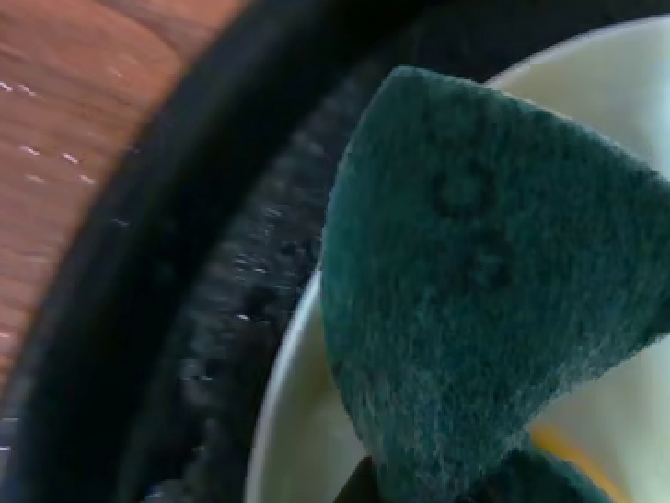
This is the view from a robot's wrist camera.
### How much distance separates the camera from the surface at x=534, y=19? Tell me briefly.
That's 12.1 centimetres.

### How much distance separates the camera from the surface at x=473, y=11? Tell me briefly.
That's 12.3 centimetres.

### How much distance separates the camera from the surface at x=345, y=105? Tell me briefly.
That's 12.1 centimetres.

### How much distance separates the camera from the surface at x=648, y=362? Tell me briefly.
That's 11.3 centimetres.

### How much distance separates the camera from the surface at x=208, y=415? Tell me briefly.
That's 11.3 centimetres.

